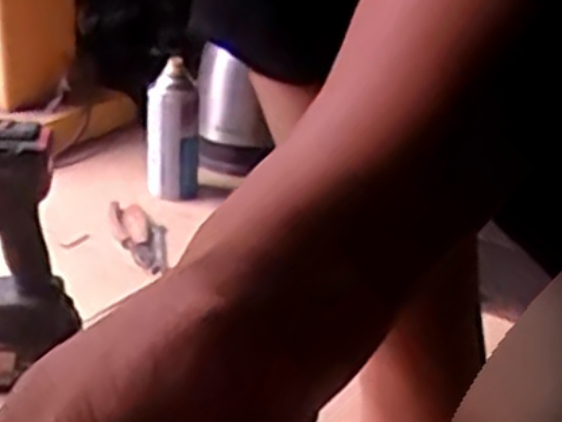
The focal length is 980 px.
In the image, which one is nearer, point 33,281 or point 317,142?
point 317,142

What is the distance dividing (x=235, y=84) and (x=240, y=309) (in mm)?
1062

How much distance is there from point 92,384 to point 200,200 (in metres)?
0.999

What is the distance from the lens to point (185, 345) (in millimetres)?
279

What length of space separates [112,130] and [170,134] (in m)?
0.234

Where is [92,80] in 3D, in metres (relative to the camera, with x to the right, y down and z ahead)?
(-0.277, -0.193, 1.431)

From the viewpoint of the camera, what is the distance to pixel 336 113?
353 mm

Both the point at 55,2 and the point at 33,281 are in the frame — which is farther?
the point at 55,2

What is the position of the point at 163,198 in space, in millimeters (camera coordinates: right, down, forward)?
(-150, -16, 1256)

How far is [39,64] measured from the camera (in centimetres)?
136.2

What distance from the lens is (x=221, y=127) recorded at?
135.6 centimetres

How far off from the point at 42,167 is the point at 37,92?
599 millimetres

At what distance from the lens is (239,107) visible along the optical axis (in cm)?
134.7

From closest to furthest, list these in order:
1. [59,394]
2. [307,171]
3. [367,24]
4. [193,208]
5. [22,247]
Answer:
[59,394] → [307,171] → [367,24] → [22,247] → [193,208]

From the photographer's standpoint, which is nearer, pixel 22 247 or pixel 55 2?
pixel 22 247

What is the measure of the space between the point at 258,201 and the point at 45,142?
20.31 inches

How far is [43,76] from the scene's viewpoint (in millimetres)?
1371

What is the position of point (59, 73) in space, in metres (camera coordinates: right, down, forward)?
(-0.314, -0.196, 1.382)

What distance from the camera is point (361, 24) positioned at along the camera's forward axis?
0.401 metres

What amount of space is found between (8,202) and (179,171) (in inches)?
18.08

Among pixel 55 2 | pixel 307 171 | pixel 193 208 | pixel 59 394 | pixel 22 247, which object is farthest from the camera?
pixel 55 2

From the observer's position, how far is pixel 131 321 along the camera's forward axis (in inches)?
11.12

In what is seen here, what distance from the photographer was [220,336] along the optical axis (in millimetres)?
284
